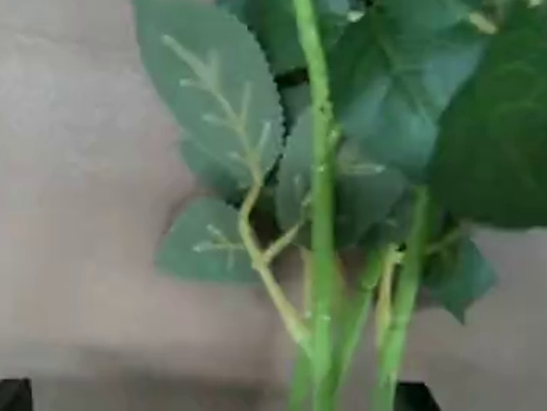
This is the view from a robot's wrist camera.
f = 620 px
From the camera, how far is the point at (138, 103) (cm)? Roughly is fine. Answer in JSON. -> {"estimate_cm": 18}
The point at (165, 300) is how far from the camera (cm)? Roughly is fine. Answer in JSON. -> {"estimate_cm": 19}
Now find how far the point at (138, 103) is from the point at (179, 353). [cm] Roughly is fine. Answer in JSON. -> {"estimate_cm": 8}
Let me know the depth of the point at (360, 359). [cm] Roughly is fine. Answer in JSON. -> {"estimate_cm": 19}
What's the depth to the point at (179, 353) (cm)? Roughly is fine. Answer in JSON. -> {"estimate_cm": 19}
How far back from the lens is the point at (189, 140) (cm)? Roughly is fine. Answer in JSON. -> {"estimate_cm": 18}
